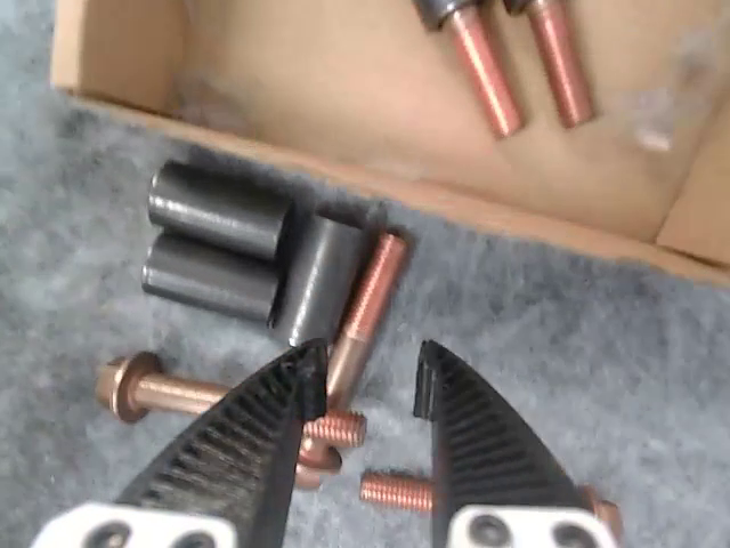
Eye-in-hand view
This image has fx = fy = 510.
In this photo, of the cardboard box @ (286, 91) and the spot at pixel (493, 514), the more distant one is the cardboard box @ (286, 91).
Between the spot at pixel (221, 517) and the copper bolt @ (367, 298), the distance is 2.9 inches.
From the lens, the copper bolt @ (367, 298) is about 5.5 inches away.
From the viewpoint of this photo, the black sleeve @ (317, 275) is 5.3 inches away.
